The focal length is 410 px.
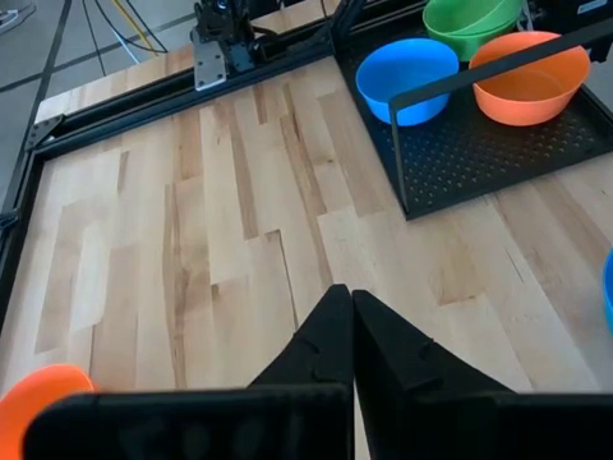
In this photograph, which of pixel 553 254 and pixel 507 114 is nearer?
pixel 553 254

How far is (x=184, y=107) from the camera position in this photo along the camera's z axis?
2.134ft

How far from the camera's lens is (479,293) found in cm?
37.2

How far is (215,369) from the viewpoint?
1.322 ft

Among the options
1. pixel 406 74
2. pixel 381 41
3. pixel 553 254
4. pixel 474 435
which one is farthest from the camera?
pixel 381 41

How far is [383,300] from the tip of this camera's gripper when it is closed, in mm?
295

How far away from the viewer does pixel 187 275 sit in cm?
47.5

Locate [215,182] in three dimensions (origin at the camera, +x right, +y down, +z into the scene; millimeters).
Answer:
(-119, -63, 545)

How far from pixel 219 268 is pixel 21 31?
4.085 m

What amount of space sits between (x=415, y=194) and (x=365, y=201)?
55 mm

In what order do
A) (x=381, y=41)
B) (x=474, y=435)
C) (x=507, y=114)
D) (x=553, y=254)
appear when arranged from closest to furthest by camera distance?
(x=474, y=435), (x=553, y=254), (x=507, y=114), (x=381, y=41)

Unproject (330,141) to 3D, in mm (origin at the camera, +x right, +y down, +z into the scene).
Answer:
(30, -113, 528)

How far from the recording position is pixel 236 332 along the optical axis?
418 millimetres

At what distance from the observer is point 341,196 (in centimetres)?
47.5

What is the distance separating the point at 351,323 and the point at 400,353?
0.014 metres

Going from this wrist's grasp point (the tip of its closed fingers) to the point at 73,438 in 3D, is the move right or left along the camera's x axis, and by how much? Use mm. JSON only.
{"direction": "left", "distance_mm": 34}

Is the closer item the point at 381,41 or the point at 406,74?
the point at 406,74

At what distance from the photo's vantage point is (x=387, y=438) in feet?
0.230

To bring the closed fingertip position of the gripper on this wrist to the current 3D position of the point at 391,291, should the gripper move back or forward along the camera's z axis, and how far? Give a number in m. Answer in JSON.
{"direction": "forward", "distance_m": 0.287}

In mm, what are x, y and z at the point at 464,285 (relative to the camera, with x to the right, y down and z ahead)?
(147, 52, 380)

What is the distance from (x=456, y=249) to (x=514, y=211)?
0.071 metres

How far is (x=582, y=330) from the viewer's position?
0.331m

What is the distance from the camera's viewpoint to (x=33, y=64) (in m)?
3.034

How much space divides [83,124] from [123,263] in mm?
316

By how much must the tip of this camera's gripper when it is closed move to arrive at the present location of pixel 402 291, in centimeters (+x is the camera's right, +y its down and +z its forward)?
(7.9, 3.9, 28.4)

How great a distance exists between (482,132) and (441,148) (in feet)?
0.164
